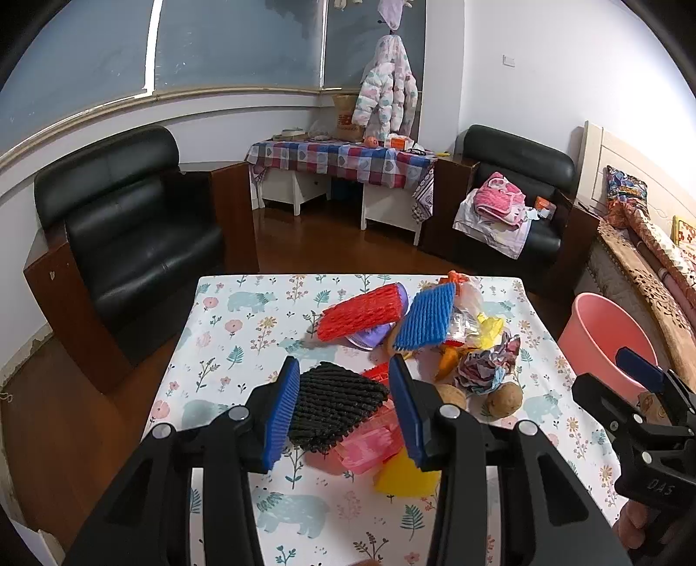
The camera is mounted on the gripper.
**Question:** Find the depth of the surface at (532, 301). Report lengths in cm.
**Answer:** 116.2 centimeters

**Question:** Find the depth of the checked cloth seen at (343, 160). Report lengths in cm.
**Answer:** 142.4 centimeters

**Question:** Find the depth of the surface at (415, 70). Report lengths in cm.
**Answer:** 140.8 centimeters

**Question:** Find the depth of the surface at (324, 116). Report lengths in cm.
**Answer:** 196.7 centimeters

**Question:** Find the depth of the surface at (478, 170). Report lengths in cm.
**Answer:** 141.1 centimeters

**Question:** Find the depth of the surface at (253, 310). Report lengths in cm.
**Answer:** 33.5 centimeters

